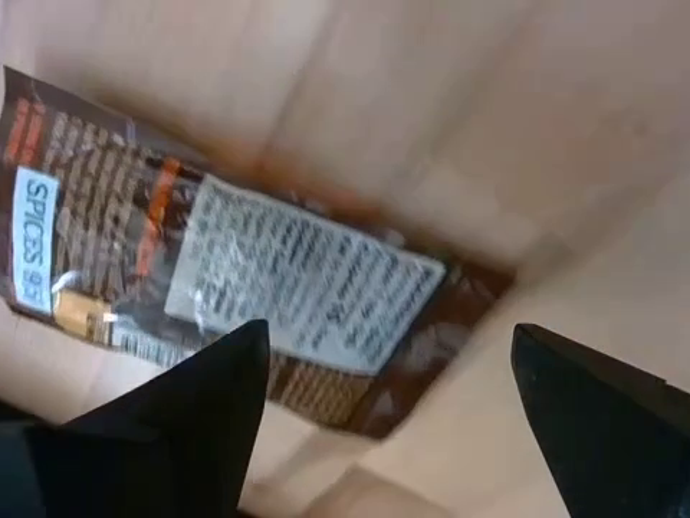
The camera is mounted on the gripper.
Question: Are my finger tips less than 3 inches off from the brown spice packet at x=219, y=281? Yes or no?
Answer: yes

